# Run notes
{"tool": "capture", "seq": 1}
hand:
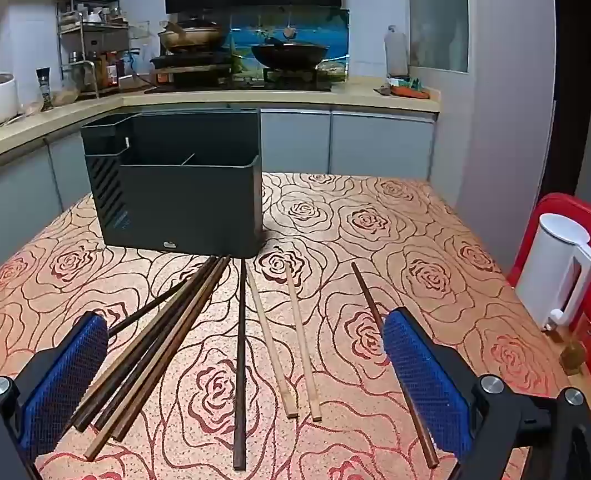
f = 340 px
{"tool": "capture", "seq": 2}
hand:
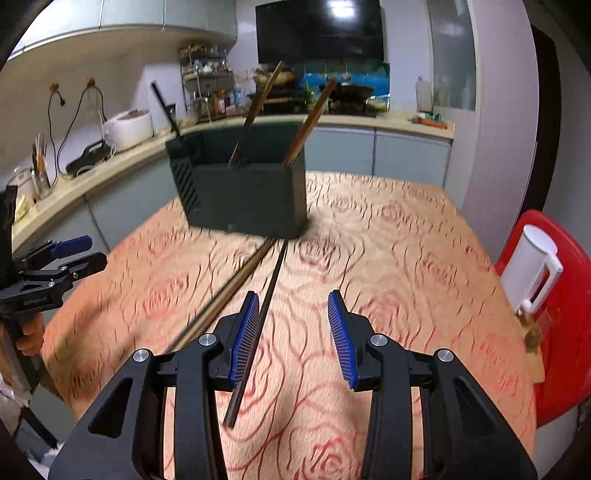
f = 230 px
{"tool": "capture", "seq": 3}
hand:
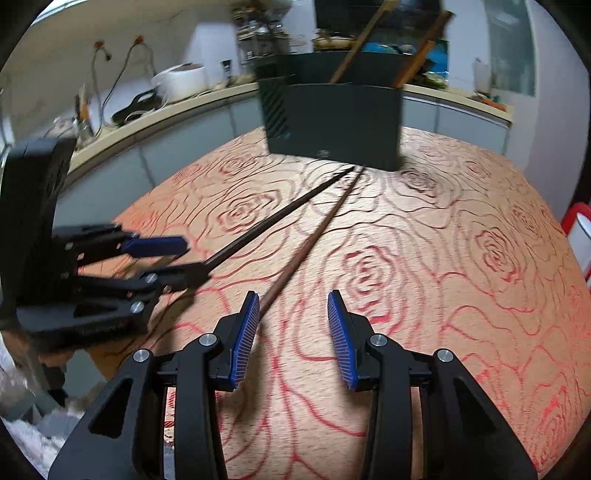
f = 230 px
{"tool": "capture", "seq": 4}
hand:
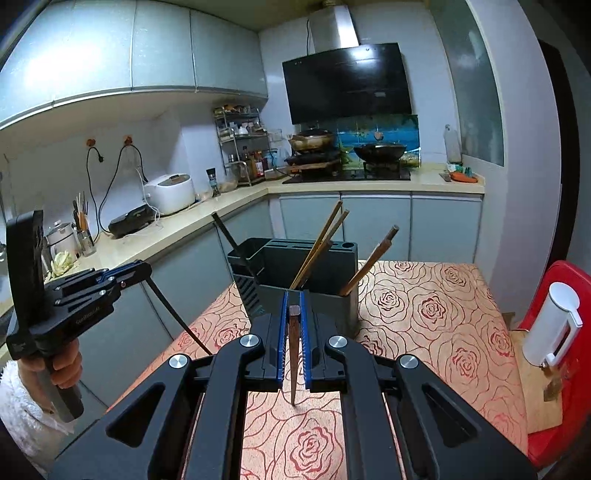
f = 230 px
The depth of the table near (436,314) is 366 mm.
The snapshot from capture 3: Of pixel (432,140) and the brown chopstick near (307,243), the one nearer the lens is the brown chopstick near (307,243).
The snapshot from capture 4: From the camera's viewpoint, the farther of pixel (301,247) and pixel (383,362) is pixel (301,247).
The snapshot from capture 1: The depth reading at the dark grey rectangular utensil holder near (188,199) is 366 mm.
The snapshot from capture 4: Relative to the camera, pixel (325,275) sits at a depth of 356 mm.
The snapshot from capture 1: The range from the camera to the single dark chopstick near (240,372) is 254 mm.
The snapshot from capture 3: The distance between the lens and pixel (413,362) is 70 mm.
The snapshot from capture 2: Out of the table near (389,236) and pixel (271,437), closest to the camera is pixel (271,437).
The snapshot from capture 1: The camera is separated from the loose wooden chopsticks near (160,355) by 257 mm.
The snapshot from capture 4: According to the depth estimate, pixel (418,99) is 1134 mm from the camera.
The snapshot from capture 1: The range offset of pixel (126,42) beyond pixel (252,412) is 1209 mm.
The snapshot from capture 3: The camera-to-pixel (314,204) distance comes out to 229 mm.
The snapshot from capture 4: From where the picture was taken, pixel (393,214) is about 1052 mm away.
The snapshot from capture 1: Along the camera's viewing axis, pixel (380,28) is 1412 mm out.
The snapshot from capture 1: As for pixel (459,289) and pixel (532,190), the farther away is pixel (532,190).
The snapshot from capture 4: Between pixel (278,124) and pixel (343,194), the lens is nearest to pixel (343,194).
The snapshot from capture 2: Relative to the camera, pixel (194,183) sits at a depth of 321 mm.
